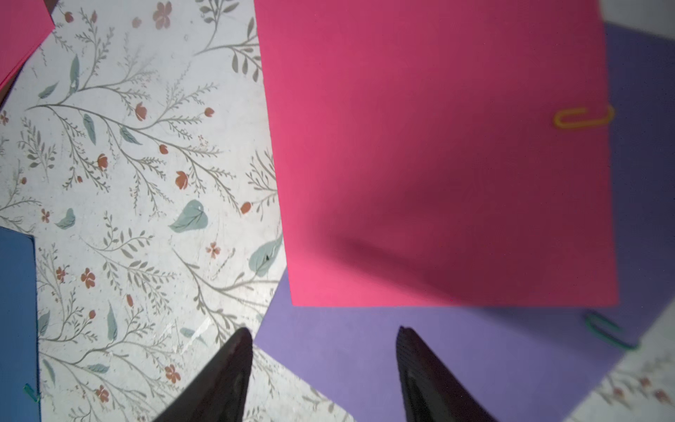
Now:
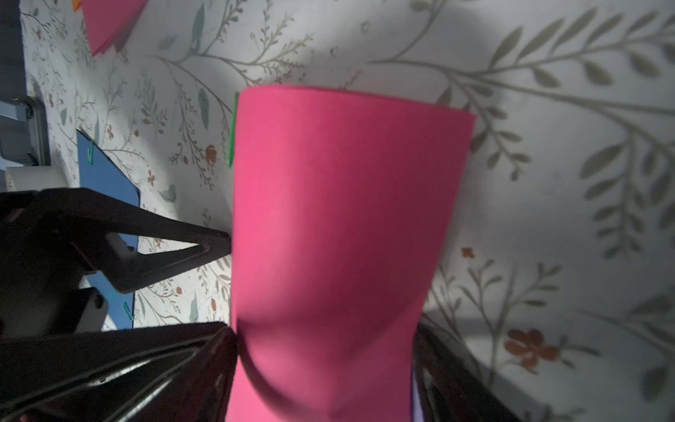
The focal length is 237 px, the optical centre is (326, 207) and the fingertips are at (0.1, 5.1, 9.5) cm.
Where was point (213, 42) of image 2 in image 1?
[89, 77]
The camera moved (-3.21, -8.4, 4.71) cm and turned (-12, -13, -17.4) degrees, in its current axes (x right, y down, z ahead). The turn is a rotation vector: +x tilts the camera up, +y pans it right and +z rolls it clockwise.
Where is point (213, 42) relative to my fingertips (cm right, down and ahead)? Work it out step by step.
In image 1: (89, 77)
Lens distortion: small
Without the rotation = (89, 77) rotated by (12, 13, 17.4) degrees = (202, -27)
Shift in y = -27 − 42 = -69 px
Pixels from centre = -27 − 207 = -234 px
Depth = (focal length × move down − pixels from centre × move ahead) / shift = (237 × (-8.4) − (-234) × 4.71) / (-69) = (-1990.8 − (-1102.14)) / (-69) = -888.66 / (-69) = 12.9 cm
Right of the camera ≈ -6.2 cm
Down from the camera ≈ -8.4 cm
From the fingertips = (right, down, depth) − fingertips = (-6.2, -8.4, 12.9) − (0.1, 5.1, 9.5) = (-6.3, -13.5, 3.4) cm
Between the fingers? no
